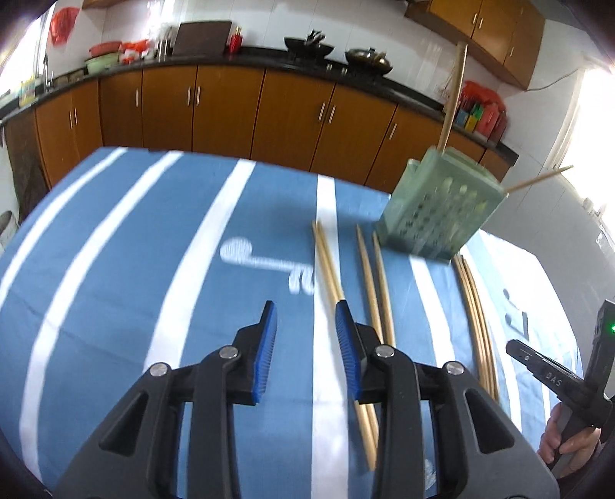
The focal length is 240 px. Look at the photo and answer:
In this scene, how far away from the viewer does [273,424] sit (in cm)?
13.2

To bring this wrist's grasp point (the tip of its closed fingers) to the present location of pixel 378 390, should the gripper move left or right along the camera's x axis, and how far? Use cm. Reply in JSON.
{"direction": "right", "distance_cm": 2.4}

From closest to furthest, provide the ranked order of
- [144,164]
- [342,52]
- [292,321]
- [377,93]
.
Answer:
[292,321]
[144,164]
[377,93]
[342,52]

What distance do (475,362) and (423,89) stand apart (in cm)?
203.3

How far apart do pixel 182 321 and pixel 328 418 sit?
0.453 ft

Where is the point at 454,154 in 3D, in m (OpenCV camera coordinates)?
(0.191, -0.126, 0.245)

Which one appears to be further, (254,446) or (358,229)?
(358,229)

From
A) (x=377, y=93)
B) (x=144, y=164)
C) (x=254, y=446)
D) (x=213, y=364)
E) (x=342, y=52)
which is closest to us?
(x=213, y=364)

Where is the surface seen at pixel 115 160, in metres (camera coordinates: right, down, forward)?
(-0.335, -0.158, 0.288)

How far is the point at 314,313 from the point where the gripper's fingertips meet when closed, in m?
0.08

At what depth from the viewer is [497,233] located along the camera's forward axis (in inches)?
57.33

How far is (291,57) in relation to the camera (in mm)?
1112

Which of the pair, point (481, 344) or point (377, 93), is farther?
point (377, 93)

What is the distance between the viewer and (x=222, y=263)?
0.714 feet

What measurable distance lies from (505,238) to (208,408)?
81.52 inches

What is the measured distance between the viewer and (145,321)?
15.5 cm

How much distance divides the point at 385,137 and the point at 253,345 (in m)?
1.45

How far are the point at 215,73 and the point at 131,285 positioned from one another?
1.26 meters

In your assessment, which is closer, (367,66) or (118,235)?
(118,235)

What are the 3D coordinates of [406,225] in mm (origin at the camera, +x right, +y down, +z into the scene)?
(121, -31, 268)

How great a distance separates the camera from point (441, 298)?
0.852ft

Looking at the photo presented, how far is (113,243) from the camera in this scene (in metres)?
0.19

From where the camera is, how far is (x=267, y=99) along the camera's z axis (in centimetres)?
107.0

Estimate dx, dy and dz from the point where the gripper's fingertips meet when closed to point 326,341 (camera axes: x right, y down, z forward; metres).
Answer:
(0.016, 0.043, 0.059)

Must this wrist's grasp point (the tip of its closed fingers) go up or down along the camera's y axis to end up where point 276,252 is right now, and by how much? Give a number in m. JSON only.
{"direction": "up", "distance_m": 0.033}

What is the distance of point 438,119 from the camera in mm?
1127

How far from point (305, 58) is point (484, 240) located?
1.38 metres
